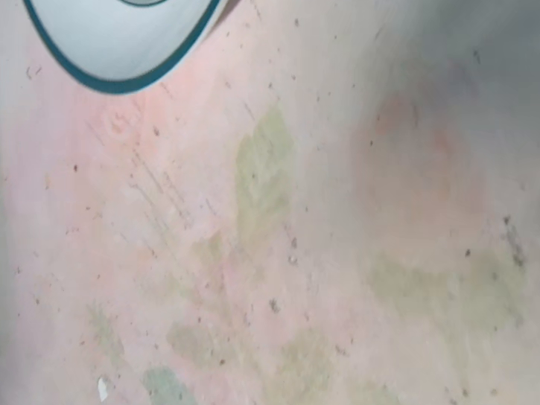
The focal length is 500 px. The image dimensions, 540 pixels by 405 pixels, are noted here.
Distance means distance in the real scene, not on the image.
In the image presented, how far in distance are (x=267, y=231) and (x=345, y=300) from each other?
39 millimetres

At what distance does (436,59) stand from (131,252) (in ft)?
0.586

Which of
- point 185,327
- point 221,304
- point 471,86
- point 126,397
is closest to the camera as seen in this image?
point 471,86

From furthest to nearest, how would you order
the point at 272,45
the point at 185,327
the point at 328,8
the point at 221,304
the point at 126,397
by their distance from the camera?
the point at 126,397, the point at 185,327, the point at 221,304, the point at 272,45, the point at 328,8

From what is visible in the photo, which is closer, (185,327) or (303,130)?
(303,130)

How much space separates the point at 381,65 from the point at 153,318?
0.164 metres

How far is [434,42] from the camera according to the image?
127mm

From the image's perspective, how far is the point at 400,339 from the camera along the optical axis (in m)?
0.152

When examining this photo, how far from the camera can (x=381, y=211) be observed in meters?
0.149

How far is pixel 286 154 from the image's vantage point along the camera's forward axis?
176mm

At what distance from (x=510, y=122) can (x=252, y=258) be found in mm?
111

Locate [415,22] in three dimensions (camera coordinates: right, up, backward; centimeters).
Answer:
(4.0, 4.6, -13.0)

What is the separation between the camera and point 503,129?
4.57 inches

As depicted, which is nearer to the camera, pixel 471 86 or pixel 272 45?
pixel 471 86

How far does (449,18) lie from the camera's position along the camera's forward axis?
0.400 ft

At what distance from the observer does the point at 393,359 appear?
15.5 cm

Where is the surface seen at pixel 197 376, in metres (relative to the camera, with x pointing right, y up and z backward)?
(-0.026, -0.067, -0.236)

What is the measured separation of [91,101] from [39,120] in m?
0.058

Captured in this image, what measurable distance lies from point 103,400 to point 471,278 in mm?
229

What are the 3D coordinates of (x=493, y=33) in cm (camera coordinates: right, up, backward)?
(5.5, 3.9, -11.4)

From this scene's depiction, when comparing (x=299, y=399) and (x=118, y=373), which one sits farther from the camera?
(x=118, y=373)

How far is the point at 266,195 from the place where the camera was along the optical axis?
0.613ft

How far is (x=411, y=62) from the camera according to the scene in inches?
5.24
